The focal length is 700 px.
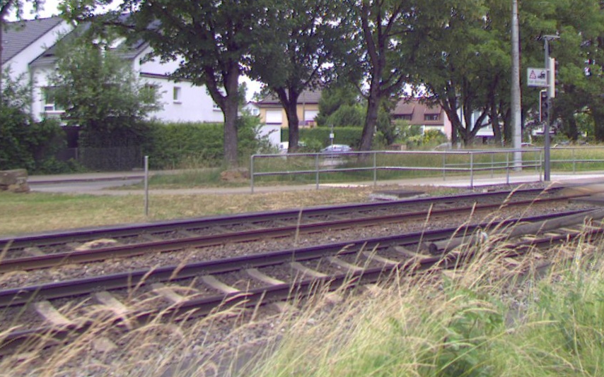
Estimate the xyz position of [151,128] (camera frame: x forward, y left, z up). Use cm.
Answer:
(3982, 855, 330)

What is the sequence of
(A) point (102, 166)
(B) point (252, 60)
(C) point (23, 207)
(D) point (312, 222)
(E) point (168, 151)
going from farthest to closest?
(E) point (168, 151) > (A) point (102, 166) > (B) point (252, 60) > (C) point (23, 207) > (D) point (312, 222)

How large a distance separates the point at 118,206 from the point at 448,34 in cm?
1487

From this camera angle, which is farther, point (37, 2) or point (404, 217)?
point (37, 2)

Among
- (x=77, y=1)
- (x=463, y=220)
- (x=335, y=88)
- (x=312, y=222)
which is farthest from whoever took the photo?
(x=335, y=88)

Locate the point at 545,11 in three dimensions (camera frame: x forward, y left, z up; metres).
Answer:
(33.10, -11.77, 8.20)

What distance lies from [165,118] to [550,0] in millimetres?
25756

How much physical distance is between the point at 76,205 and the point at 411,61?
15377mm

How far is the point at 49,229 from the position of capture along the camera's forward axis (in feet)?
41.5

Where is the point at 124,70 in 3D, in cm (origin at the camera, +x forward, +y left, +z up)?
(3833, 974, 623)

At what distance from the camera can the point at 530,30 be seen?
35.5 metres

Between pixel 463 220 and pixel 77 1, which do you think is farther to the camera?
pixel 77 1

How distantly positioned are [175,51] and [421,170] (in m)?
9.42

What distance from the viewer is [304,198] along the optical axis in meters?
16.5

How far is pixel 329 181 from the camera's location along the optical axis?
21.3 metres

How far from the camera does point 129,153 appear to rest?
38.2 meters

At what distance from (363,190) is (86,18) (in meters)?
10.2

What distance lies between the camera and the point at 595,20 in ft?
129

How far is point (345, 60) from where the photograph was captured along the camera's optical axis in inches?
1019

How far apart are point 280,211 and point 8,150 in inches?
879

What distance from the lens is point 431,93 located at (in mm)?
36023

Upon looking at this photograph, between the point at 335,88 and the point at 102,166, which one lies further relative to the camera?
the point at 102,166

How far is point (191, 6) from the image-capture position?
66.7 ft
